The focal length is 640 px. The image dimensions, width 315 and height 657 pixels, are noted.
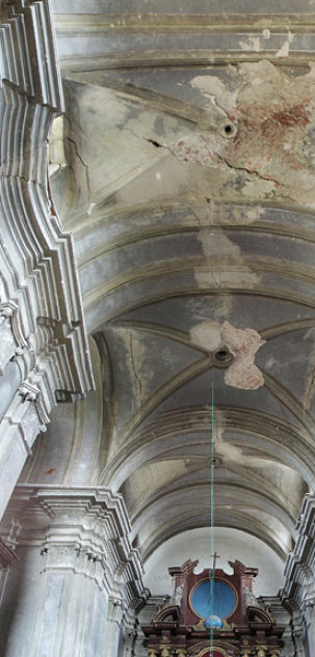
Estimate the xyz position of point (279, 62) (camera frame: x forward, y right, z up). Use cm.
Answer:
(874, 163, 350)

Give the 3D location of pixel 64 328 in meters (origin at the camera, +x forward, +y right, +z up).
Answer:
(9.05, -1.26, -0.03)

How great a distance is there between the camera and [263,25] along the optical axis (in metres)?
8.42

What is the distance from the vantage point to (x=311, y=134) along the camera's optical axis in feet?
31.0

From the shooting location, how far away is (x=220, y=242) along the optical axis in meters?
11.3

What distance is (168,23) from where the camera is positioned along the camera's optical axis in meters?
8.54

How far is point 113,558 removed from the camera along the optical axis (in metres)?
14.5

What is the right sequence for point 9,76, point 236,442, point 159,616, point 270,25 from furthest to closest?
point 159,616 > point 236,442 > point 270,25 > point 9,76

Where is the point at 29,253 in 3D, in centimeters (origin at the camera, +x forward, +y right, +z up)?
(817, -155, 89)

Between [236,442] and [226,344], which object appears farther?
[236,442]

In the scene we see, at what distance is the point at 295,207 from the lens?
34.1 ft

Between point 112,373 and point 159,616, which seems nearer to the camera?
point 112,373

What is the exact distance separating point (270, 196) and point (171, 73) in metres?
2.49

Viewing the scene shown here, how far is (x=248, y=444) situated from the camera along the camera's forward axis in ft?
51.6

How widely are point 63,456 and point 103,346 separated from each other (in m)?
2.48

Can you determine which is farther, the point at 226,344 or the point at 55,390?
the point at 226,344

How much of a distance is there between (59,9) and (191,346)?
6873mm

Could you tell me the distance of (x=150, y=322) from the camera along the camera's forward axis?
12902 millimetres

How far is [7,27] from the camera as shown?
6.82 metres

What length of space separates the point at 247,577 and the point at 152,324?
440 inches

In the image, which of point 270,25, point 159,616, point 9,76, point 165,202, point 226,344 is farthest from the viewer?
point 159,616

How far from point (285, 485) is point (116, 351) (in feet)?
22.2

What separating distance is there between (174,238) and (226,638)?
13475 millimetres
